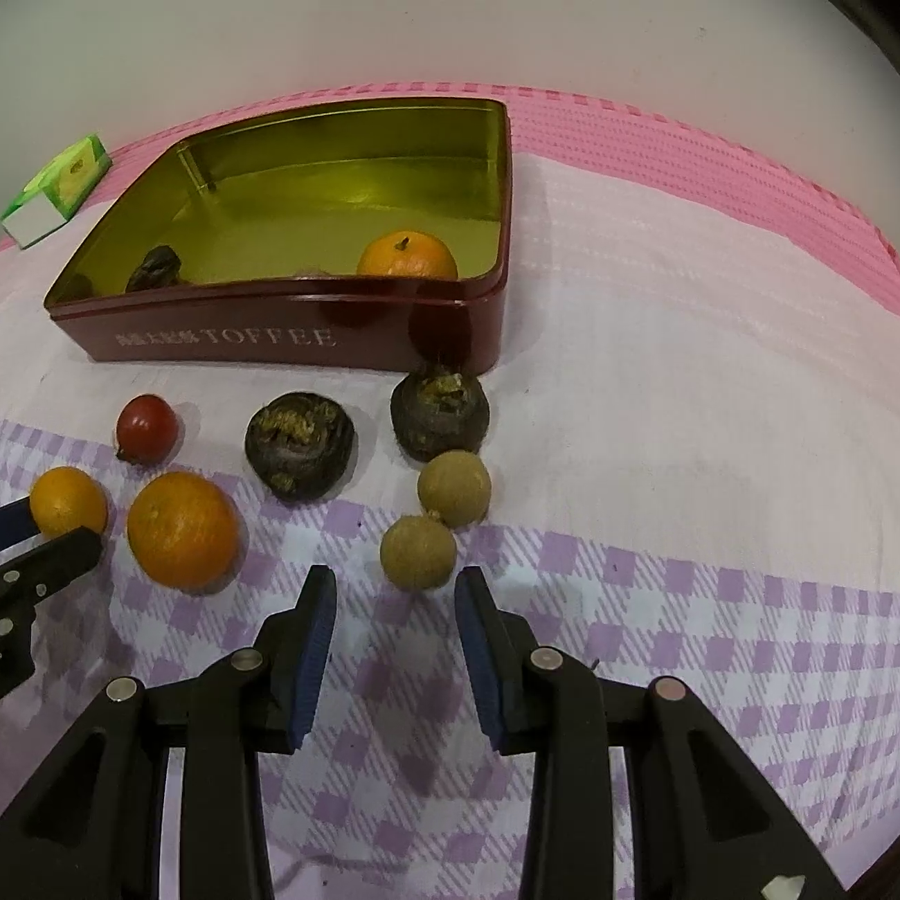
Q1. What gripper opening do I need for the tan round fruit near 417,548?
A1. 2.3 centimeters

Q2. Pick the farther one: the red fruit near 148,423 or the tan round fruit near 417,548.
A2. the red fruit

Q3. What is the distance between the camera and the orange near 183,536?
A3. 12.5 centimeters

